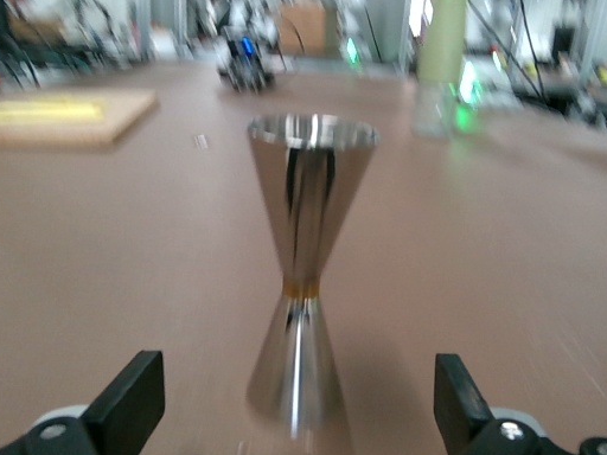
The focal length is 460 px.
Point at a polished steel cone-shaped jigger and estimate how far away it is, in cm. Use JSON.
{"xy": [311, 158], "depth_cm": 14.6}
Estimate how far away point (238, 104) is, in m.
0.92
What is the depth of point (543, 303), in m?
0.28
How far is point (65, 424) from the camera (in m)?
0.10
